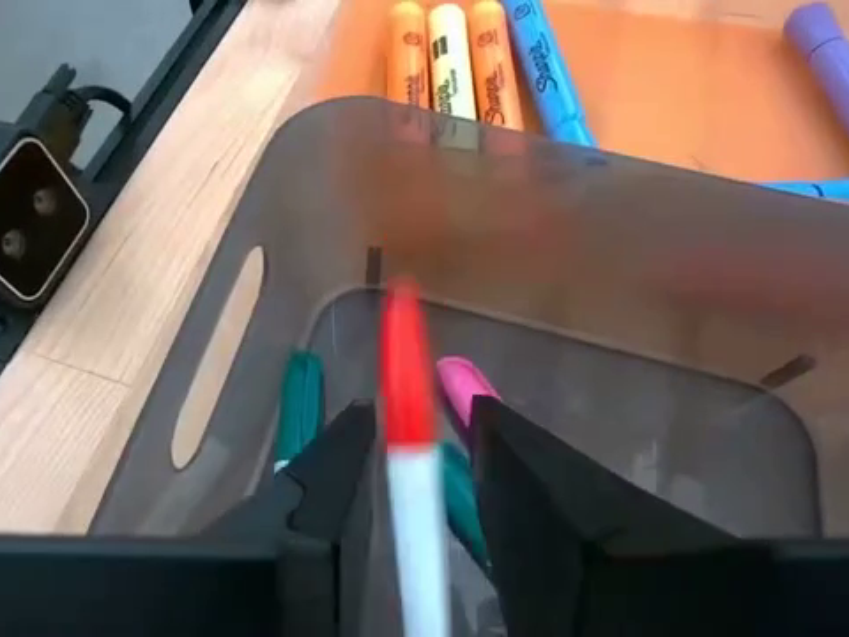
how far left-right is the teal-capped marker @ <301, 390> relative to the hand
(Unit: m) Use signs: + is right. -0.029
Distance of the teal-capped marker @ <301, 390> from the lens? (Unit: m) 0.175
